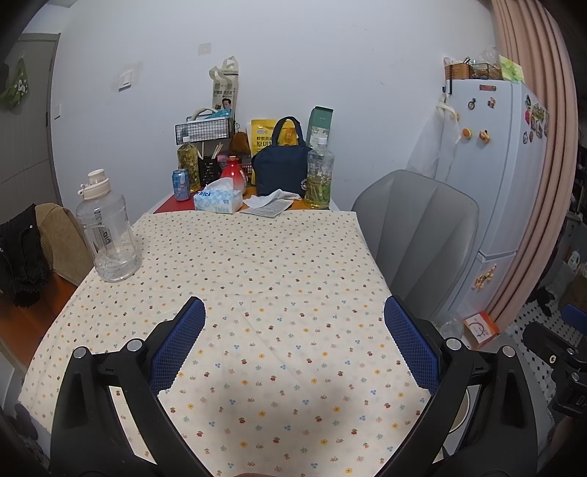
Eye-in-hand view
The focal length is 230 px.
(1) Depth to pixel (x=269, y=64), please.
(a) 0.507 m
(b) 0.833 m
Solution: b
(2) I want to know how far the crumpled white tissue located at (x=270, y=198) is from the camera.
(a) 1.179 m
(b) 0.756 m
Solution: b
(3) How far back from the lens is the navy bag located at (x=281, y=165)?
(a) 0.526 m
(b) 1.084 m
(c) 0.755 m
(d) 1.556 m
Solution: c
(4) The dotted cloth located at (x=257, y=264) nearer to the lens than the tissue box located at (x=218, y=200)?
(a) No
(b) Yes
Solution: b
